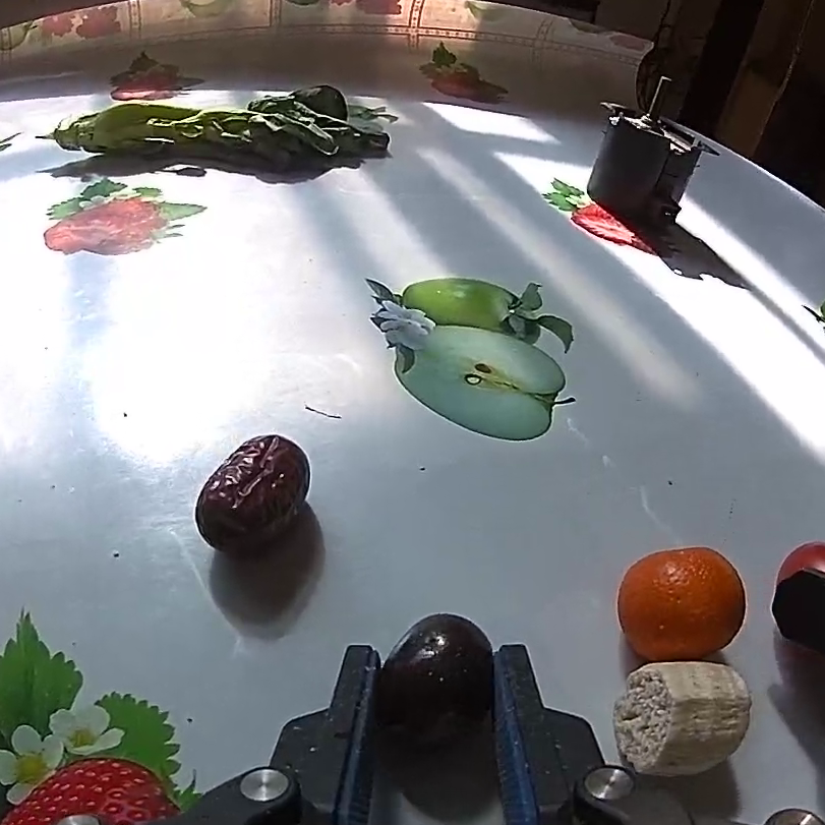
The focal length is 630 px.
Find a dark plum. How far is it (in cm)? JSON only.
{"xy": [435, 675], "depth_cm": 11.2}
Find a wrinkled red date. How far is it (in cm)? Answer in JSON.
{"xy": [249, 492], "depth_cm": 13.1}
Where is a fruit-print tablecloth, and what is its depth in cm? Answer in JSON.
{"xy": [34, 386], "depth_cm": 16.0}
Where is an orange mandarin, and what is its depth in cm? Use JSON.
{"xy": [682, 604], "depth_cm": 12.8}
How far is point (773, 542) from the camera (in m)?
0.180
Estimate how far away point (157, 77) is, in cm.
37.6
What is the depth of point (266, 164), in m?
0.285
